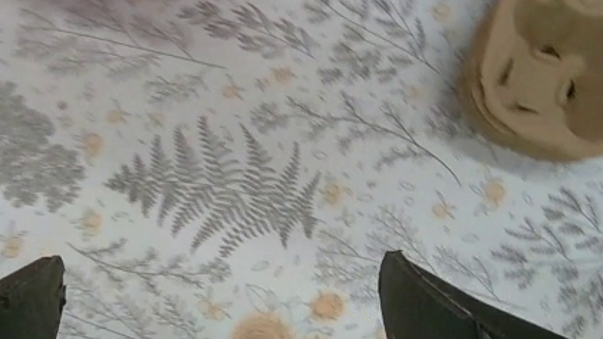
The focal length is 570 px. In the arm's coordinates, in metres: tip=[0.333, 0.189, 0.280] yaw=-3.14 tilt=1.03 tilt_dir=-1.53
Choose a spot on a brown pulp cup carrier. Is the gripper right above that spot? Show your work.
Brown pulp cup carrier: at (564, 61)
Spot straight below the gripper: (246, 280)
Gap right in the image ≈ 0.217 m
Gap up in the image ≈ 0.149 m
Image right, in the arm's axes = (cos(yaw), sin(yaw)) = (cos(-3.14), sin(-3.14)) = (-1.000, -0.002)
Image up, in the arm's axes = (-sin(yaw), cos(yaw)) = (0.002, -1.000)
Move = gap right · image right + gap up · image up = 0.217 · (-1.000, -0.002) + 0.149 · (0.002, -1.000) = (-0.217, -0.149) m
Target = tip + move = (0.333, 0.189) + (-0.217, -0.149) = (0.116, 0.040) m
Distance to move = √((-0.217)² + (-0.149)²) = 0.263 m
Lined up (within 0.02 m)? 0.263 ≥ 0.02, so no
